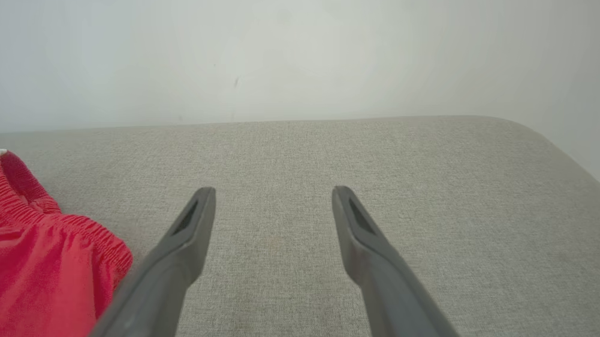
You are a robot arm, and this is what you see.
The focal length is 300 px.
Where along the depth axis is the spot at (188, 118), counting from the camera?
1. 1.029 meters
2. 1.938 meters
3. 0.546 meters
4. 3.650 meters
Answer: 3
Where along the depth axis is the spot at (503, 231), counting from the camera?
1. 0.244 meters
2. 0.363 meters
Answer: 1
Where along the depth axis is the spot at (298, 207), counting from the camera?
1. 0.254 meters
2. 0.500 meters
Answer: 1
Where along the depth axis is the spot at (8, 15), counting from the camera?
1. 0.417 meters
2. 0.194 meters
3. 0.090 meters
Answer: 1
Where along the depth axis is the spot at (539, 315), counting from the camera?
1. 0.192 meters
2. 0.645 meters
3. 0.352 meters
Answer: 1
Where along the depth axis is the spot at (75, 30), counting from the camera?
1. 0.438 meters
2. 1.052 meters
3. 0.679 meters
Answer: 1
